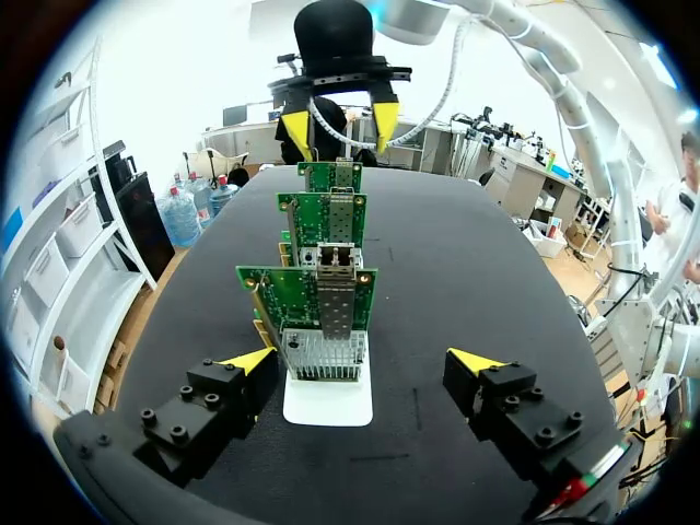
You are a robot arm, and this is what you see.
Query: What is the depth value of pixel (372, 244)?
[1] 9 in [2] 14 in
Result: 2
Query: How much further from the lens than pixel (168, 293) is pixel (492, 106)?
[1] 107 in [2] 71 in
Result: 2
Query: Which sits further from the lens, pixel (333, 199) or pixel (278, 114)?
[1] pixel (333, 199) [2] pixel (278, 114)
Result: 2
Query: For this image, determine the depth of pixel (397, 366).
[1] 6 in [2] 9 in
Result: 2
Query: How much distance separates the camera from pixel (229, 324)?
[1] 16 in [2] 9 in
Result: 2
